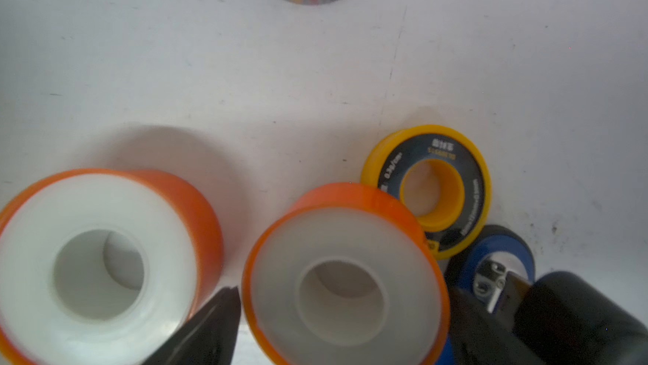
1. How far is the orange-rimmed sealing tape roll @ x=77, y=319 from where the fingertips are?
94 mm.
